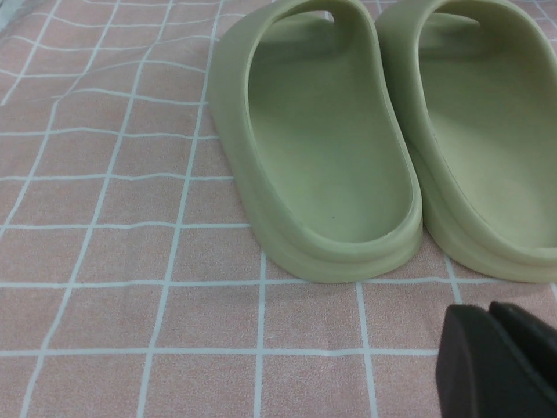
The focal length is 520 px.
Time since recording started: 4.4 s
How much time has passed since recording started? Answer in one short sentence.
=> 4.4 seconds have passed since recording started.
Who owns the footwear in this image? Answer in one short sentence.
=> I can't tell from the photo who owns it.
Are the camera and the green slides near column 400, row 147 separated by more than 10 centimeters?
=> yes
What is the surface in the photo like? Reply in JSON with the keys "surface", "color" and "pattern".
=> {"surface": "cloth", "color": "dusty pink", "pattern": "white grid lines"}
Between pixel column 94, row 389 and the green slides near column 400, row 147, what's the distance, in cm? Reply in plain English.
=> The 3D distance between pixel column 94, row 389 and the green slides near column 400, row 147 comes to 19.0 centimeters.
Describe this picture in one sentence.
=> A pair of pale green slip-on shoes sits side by side on a pinkish cloth with a white grid pattern, with a dark gripper tip showing at the lower right.
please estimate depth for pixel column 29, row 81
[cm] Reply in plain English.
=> By my estimate, pixel column 29, row 81 is 39.8 centimeters from the camera.
